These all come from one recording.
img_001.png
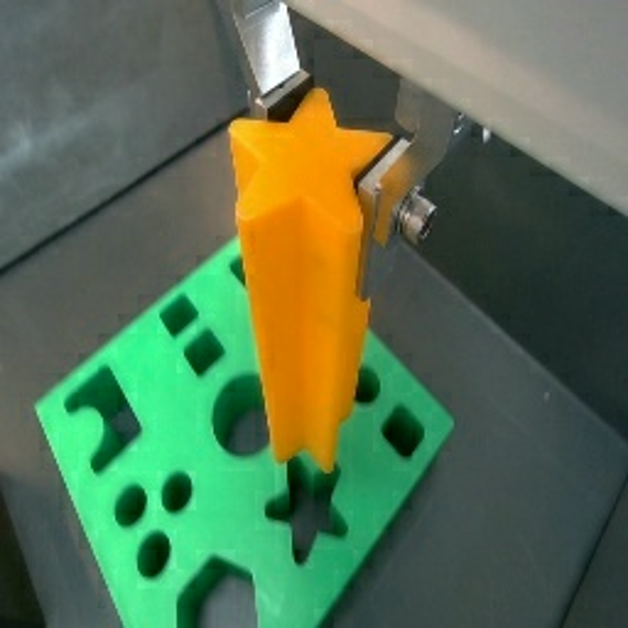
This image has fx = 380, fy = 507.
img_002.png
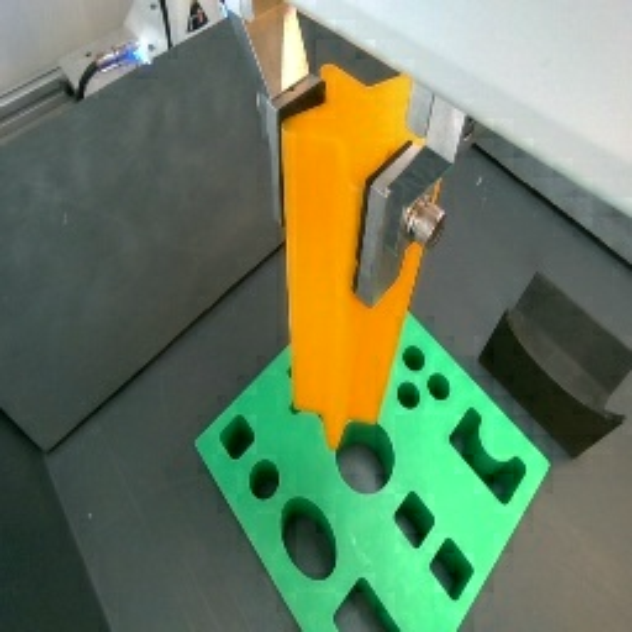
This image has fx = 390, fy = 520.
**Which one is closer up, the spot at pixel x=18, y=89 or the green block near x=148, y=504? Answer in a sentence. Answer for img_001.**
The spot at pixel x=18, y=89 and the green block near x=148, y=504 differ in depth, and the closer of them is the green block near x=148, y=504.

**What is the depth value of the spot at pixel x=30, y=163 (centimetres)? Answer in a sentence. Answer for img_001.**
In camera coordinates, the spot at pixel x=30, y=163 has a depth of 43.0 cm.

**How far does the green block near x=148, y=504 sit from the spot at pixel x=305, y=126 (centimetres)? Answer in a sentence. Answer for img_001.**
The green block near x=148, y=504 lies at a distance from the spot at pixel x=305, y=126 of about 22.4 cm.

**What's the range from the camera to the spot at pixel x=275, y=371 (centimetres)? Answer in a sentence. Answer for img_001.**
The camera is separated from the spot at pixel x=275, y=371 by 15.7 cm.

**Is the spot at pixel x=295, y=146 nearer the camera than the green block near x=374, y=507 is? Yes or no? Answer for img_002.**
yes

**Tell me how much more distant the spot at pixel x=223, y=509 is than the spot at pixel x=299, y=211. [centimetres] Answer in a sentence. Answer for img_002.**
The front-to-back separation from the spot at pixel x=299, y=211 back to the spot at pixel x=223, y=509 is 24.2 cm.

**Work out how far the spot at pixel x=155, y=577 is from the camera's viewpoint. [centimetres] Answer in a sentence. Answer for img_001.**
From where the picture was taken, the spot at pixel x=155, y=577 is about 26.3 cm away.

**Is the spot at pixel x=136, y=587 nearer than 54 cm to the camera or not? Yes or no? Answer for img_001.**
yes

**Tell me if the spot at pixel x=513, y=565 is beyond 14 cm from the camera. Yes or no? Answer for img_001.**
yes

